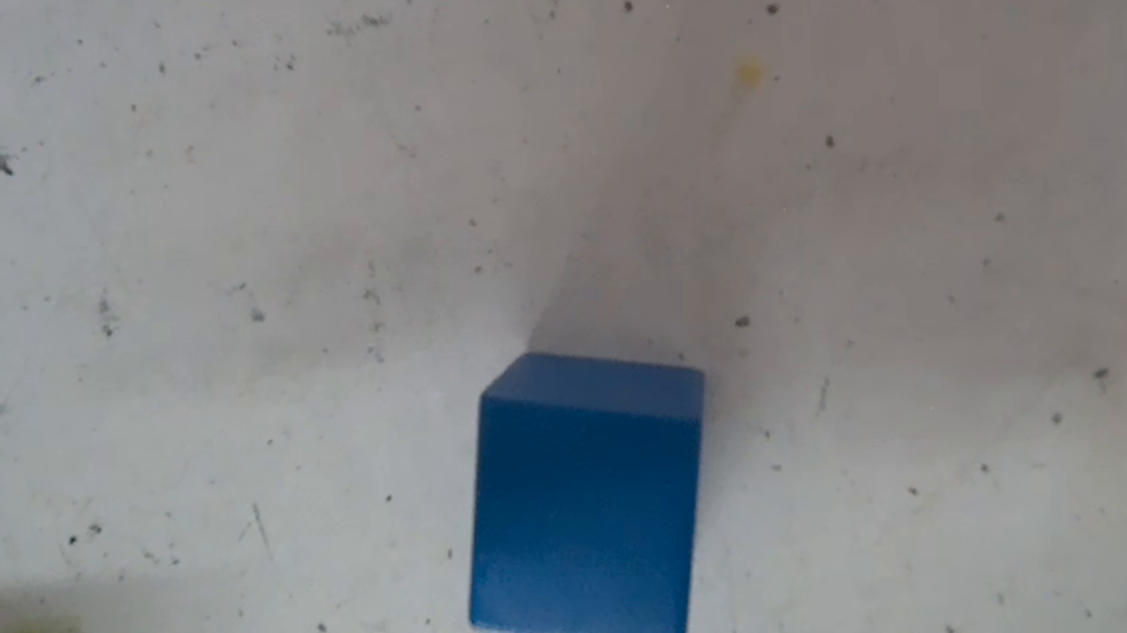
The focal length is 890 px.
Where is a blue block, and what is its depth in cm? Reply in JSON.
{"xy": [587, 504], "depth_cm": 11.7}
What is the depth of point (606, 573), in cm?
11.7
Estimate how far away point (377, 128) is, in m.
0.145
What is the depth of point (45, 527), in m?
0.159
